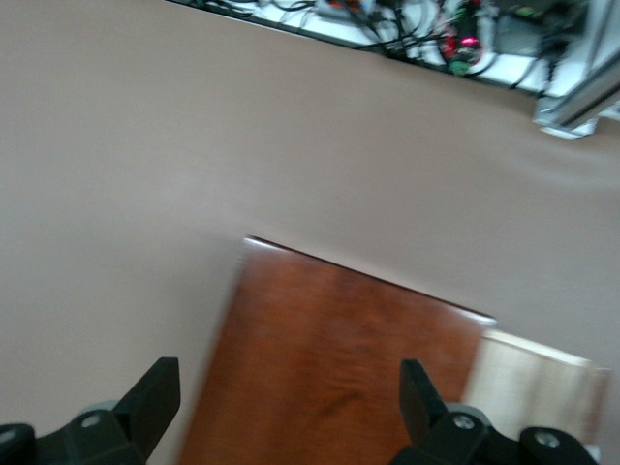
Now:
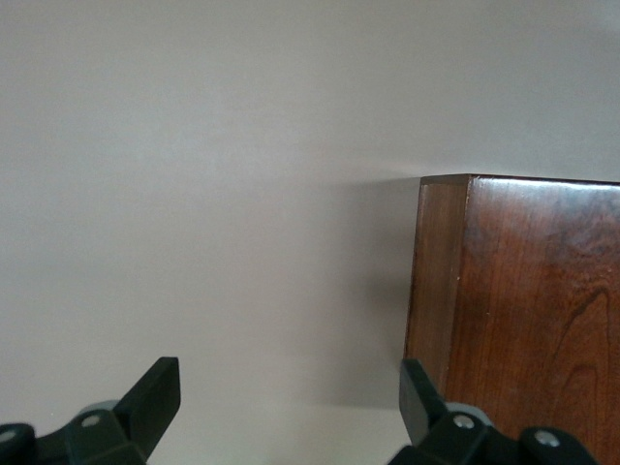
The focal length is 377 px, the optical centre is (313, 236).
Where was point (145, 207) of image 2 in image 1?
[41, 207]
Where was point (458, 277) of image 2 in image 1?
[215, 336]
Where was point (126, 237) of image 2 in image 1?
[15, 229]
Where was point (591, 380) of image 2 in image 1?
out of view
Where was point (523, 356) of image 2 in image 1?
[260, 446]
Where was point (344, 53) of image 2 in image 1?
[248, 119]
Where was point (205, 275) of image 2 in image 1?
[69, 285]
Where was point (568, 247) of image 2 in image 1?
[329, 336]
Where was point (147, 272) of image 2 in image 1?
[20, 267]
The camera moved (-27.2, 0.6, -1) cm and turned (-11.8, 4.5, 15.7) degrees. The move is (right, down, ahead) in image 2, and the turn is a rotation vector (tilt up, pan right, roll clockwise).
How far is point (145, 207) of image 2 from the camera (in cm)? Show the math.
In image 1: (41, 207)
Lens distortion: small
Corrected for the turn = (41, 207) rotated by (11.8, -4.5, -15.7) degrees = (-20, 210)
Disparity in x = -20 - 145 = -165 px
Pixels from centre = -20 - 313 = -333 px
Depth = (focal length * move right - pixels from centre * move ahead) / disparity = (377 * (-27.2) - (-333) * (-1)) / (-165) = (-10254.4 - 333) / (-165) = -10587.4 / (-165) = 64.2 cm
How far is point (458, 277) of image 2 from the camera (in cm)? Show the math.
In image 1: (215, 336)
Lens distortion: small
Corrected for the turn = (215, 336) rotated by (11.8, -4.5, -15.7) degrees = (208, 284)
Disparity in x = 208 - 458 = -250 px
Pixels from centre = 208 - 313 = -105 px
Depth = (focal length * move right - pixels from centre * move ahead) / disparity = (377 * (-27.2) - (-105) * (-1)) / (-250) = (-10254.4 - 105) / (-250) = -10359.4 / (-250) = 41.4 cm
